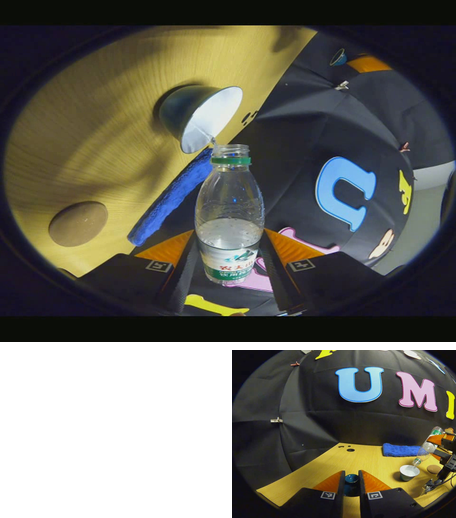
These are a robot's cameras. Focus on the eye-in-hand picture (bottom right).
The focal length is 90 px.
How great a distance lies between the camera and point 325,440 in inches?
27.27

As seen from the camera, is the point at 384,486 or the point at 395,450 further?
the point at 395,450

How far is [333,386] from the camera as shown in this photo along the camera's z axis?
48.8cm

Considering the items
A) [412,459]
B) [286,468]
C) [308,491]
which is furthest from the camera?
[286,468]

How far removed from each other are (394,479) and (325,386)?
72.9cm

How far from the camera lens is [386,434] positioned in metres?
0.526

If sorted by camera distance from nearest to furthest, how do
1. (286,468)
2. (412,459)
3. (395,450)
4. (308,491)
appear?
(308,491) → (412,459) → (395,450) → (286,468)

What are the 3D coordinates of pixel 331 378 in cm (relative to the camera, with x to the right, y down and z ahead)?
(-10.1, -44.7, 47.2)

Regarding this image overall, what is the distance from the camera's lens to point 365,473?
123mm

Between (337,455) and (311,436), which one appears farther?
(311,436)

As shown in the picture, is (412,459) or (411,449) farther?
(411,449)

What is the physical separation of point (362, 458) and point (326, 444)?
1.213 feet

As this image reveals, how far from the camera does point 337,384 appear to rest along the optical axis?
1.564 ft

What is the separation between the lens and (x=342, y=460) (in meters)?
0.436

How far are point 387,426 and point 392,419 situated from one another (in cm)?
6.5

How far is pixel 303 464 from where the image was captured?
2.163ft

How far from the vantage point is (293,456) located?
0.598 meters

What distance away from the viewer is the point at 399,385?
0.358 metres

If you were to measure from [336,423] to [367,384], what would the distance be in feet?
1.252

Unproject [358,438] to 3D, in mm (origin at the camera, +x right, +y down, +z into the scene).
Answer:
(110, 41, 619)

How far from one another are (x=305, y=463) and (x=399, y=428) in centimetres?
83.9

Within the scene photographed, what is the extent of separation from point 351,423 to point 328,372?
0.492m

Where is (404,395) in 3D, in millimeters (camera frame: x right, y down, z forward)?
(377, -275, 369)
